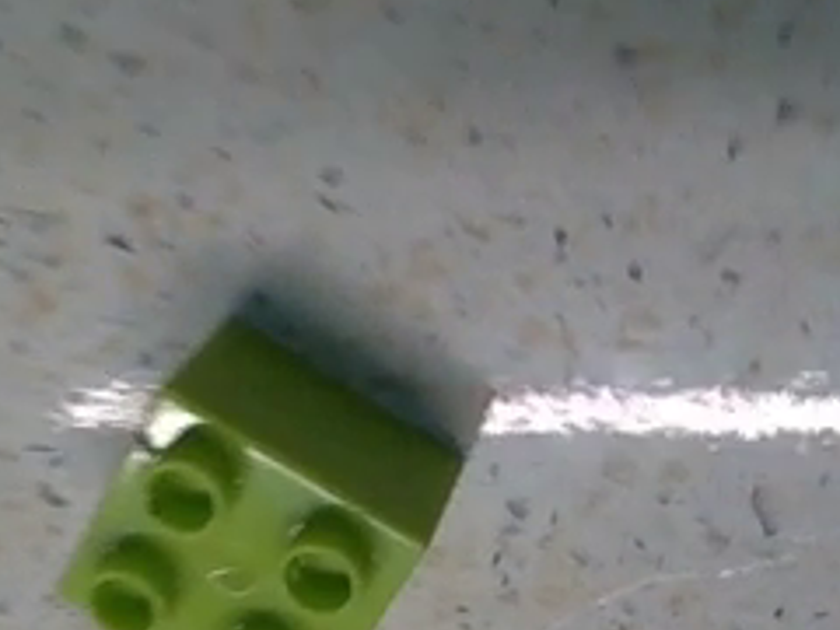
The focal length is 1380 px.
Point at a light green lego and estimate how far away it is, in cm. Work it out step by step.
Location: (264, 526)
Edge pixels: (133, 452), (388, 606)
Apparent size = √((388 - 133)² + (606 - 452)²) = 298 px
Real size ≈ 3.0 cm
Distance from the camera = focal length · real size / apparent size = 1380 · 3.0 / 298 = 13.9 cm
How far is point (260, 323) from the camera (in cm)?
15.3
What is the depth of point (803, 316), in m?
0.142
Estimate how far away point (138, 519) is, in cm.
14.3
